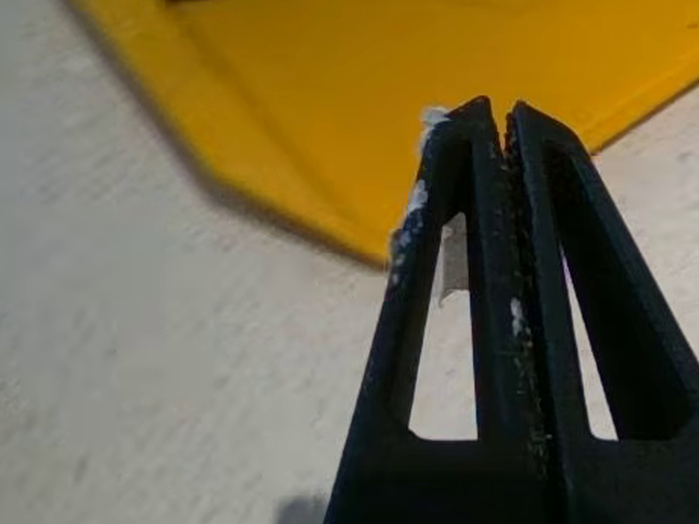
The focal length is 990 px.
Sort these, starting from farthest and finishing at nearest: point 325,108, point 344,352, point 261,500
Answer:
1. point 325,108
2. point 344,352
3. point 261,500

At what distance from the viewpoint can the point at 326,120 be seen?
405mm

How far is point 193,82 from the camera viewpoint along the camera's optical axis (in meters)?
0.38

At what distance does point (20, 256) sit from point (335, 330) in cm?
12.3

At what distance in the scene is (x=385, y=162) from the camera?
0.39m

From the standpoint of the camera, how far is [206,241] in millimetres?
380

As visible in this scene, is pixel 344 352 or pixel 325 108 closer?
pixel 344 352

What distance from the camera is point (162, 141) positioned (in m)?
0.40

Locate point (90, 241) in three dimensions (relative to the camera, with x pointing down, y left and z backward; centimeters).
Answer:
(-0.8, 9.8, -38.2)

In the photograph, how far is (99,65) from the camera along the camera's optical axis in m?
0.42

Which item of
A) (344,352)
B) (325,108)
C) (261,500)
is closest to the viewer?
(261,500)

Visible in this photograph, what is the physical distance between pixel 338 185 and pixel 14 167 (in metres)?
0.13

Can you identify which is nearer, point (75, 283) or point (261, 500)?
point (261, 500)

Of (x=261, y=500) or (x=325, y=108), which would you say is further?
(x=325, y=108)

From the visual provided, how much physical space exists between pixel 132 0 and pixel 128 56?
1.12 inches

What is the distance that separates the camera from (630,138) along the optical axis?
39.7 cm

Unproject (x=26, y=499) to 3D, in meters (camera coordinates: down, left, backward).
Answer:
(0.077, 0.105, -0.336)

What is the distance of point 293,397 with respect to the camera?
1.143 feet

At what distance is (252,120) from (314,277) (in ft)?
0.21

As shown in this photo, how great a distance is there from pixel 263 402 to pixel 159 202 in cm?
9.4

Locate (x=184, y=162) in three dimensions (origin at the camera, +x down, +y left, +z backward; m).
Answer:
(-0.040, 0.065, -0.398)

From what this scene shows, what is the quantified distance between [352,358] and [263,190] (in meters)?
0.07

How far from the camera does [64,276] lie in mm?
375
